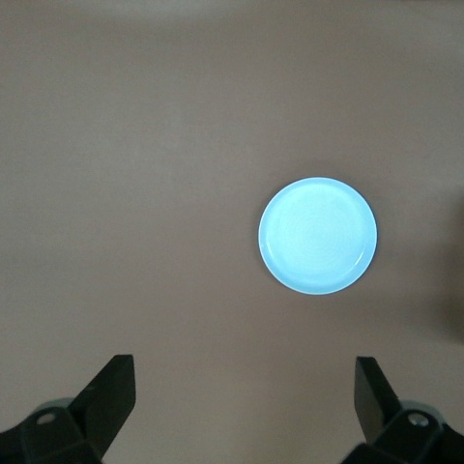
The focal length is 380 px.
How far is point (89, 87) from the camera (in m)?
0.61
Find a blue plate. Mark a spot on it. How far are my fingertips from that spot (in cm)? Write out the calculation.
Where the fingertips would meet: pixel (244, 377), depth ≈ 16.4 cm
Blue plate: pixel (317, 231), depth ≈ 60.4 cm
Forward = object depth - fingertip depth = 60.4 - 16.4 = 44.0 cm
Right of the fingertips ≈ 9.0 cm
Down from the fingertips ≈ -7.0 cm
Straight-line distance = √(forward² + right² + down²) = √(44.0² + 9.0² + (-7.0)²) = 45.5 cm
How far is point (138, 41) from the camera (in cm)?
60.1
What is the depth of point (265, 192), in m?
0.61
